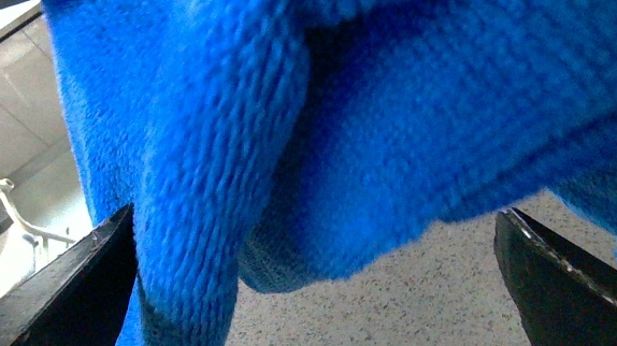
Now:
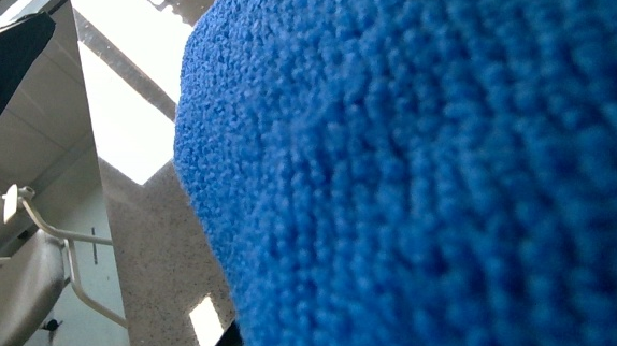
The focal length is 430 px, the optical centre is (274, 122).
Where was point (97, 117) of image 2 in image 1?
hidden
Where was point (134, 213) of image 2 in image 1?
hidden
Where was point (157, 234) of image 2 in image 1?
hidden
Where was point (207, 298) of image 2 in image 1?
hidden
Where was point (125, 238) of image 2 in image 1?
hidden
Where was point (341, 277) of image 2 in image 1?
on the gripper
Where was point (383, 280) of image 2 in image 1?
on the gripper
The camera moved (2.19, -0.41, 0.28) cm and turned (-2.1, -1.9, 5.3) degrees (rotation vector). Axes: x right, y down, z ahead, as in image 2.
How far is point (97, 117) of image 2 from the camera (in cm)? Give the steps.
In image 1: hidden, so can't triangulate
Estimated depth ≈ 90.7 cm
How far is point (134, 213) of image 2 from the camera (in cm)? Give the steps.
In image 1: hidden, so can't triangulate
Estimated depth ≈ 60.5 cm
